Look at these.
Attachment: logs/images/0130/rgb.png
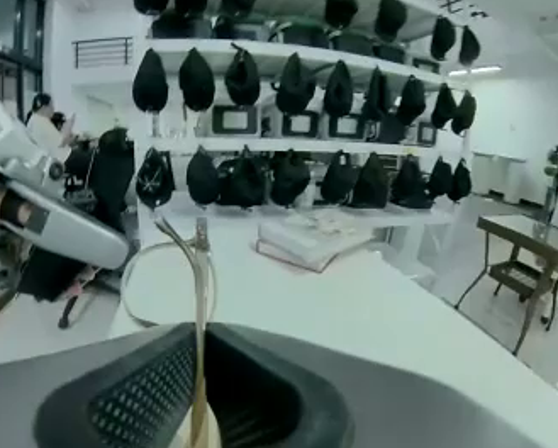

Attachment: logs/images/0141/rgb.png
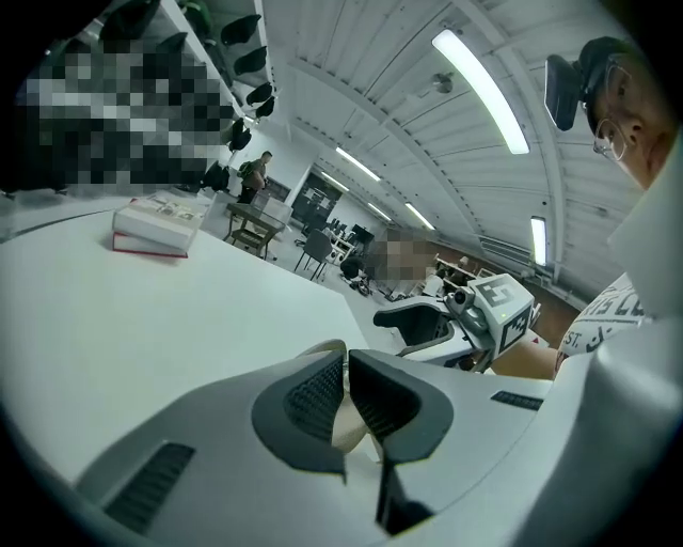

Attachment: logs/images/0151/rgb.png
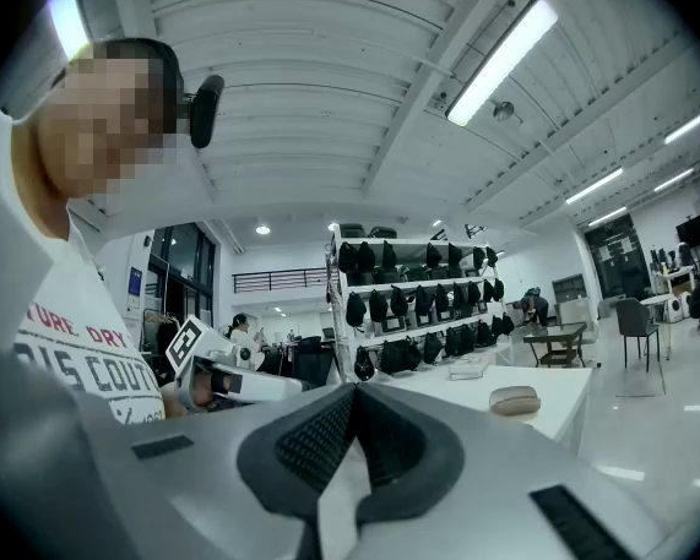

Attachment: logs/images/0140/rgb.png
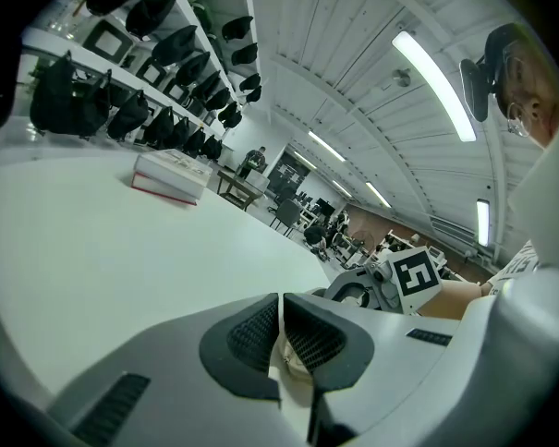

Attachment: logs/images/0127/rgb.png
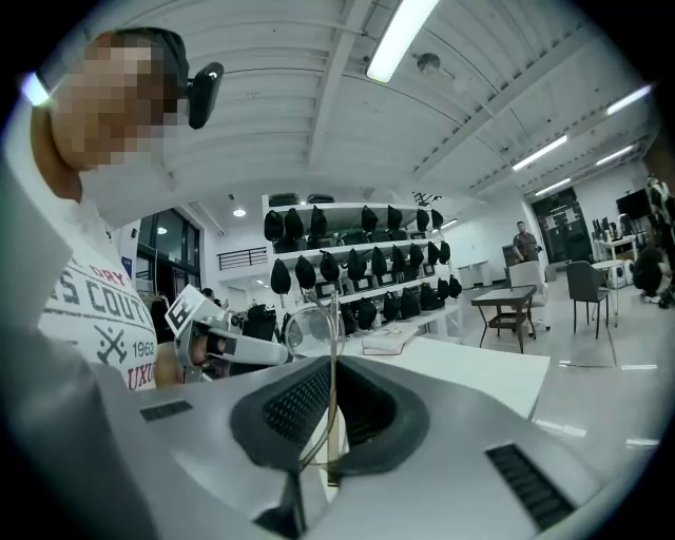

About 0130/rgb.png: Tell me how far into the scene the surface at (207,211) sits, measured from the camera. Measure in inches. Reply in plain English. Close to 46.2 in.
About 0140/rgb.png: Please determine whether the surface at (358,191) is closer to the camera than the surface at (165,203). no
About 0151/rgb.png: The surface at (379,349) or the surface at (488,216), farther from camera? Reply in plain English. the surface at (488,216)
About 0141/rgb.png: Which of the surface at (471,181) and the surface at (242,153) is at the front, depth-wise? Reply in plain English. The surface at (471,181) is nearer the lens.
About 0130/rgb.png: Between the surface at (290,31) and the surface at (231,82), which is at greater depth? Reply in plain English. The surface at (290,31), it's more distant.
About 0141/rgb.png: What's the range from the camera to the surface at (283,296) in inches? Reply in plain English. Approximately 16.3 in.
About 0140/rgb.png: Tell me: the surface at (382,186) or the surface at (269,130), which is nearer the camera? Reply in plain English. The surface at (382,186) is nearer.
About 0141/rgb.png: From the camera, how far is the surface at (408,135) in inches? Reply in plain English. The camera is 77.6 in from the surface at (408,135).
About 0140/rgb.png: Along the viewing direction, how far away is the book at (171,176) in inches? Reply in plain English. The depth is 10.4 in.
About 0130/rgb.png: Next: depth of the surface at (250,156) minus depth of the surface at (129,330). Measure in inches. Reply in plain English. It's 29.1 in farther away.
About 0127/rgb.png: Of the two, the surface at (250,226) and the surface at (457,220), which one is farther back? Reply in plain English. I think the surface at (250,226).
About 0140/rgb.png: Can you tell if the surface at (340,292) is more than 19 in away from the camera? no
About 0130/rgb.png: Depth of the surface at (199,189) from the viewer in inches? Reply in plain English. The depth is 38.7 in.
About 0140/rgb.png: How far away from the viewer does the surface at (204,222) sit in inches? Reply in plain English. Around 12.2 in.
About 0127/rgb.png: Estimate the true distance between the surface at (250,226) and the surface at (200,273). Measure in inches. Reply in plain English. Roughly 113.6 in in a straight line.
